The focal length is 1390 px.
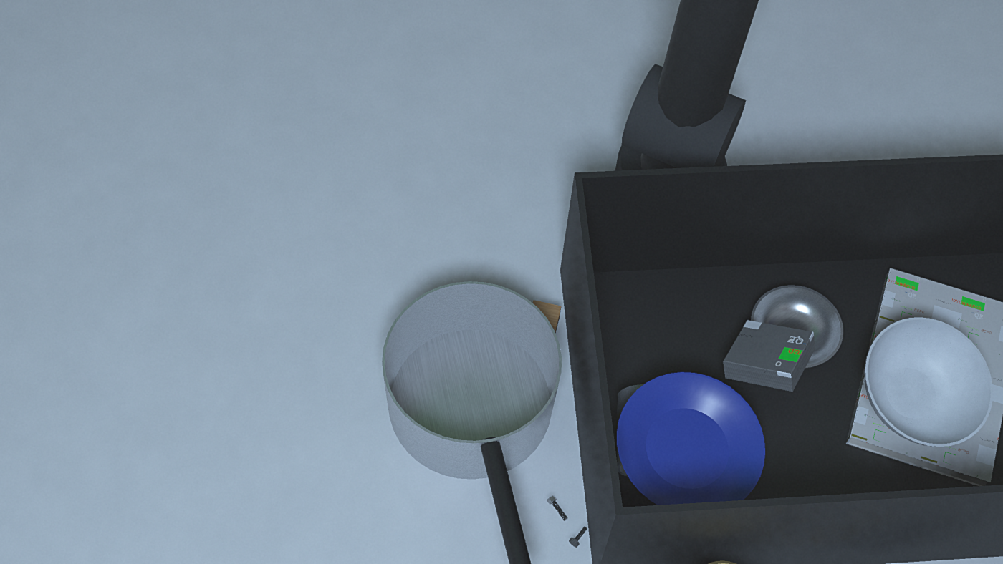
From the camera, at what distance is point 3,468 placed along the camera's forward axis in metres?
1.59

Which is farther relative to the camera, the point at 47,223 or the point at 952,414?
the point at 47,223

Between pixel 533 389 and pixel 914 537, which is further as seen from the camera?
pixel 533 389

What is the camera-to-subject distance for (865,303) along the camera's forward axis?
5.676 ft

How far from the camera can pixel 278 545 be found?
5.100 feet

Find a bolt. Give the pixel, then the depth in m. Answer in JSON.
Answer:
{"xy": [557, 507], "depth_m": 1.581}

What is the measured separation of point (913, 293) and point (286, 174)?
0.80 meters

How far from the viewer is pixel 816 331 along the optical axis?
5.587 ft

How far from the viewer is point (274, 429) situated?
162.2 cm

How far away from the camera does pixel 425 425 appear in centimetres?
162.7

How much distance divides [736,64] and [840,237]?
273mm

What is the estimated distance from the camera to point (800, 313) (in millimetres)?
1714

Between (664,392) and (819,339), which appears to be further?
(819,339)

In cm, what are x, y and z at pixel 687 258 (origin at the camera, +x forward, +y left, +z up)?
(172.3, -23.0, 3.0)

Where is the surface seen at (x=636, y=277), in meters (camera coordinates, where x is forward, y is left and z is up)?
(1.736, -0.168, 0.006)

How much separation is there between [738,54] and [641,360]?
1.253 feet

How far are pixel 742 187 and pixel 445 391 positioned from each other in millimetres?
421

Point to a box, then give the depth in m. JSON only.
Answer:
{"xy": [769, 355], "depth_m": 1.601}

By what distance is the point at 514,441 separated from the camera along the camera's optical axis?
1.53 m
